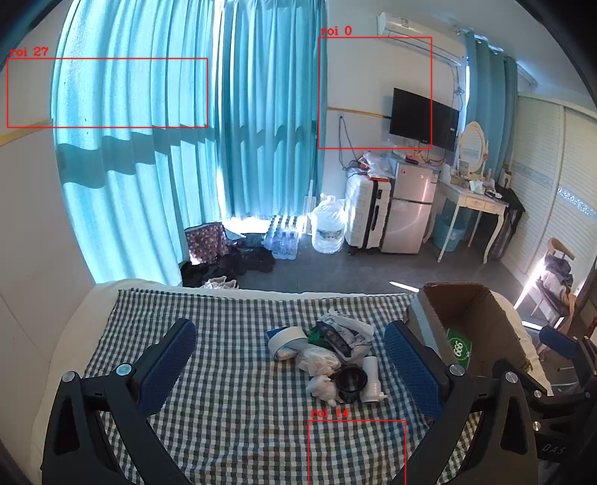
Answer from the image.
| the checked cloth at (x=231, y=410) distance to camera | 35 centimeters |
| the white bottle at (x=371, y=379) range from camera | 38 centimeters |
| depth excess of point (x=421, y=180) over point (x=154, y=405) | 146 centimeters |
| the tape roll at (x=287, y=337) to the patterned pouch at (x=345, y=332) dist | 12 centimeters |
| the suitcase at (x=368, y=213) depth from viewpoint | 168 centimeters |
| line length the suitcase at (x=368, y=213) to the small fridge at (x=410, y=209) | 39 centimeters |
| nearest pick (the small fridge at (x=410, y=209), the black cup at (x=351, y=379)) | the black cup |
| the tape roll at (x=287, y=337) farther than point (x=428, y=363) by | 36 centimeters |
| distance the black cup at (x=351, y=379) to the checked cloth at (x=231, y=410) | 24 centimeters |
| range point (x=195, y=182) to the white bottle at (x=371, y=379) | 169 centimeters |
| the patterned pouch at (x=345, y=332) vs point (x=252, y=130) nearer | the patterned pouch at (x=345, y=332) |
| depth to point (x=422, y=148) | 168 centimeters |
